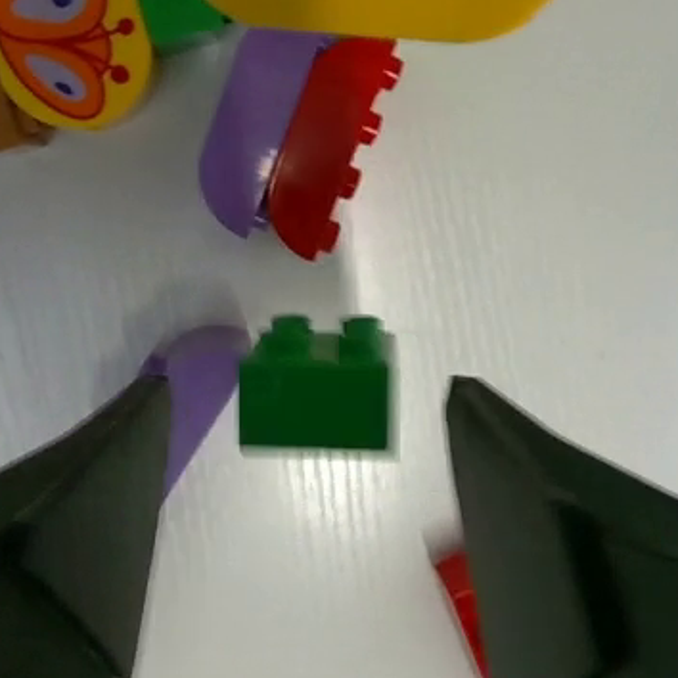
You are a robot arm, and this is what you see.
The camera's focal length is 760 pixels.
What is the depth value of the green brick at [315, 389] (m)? Approximately 0.145 m
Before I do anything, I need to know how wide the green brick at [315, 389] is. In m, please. Approximately 0.029 m
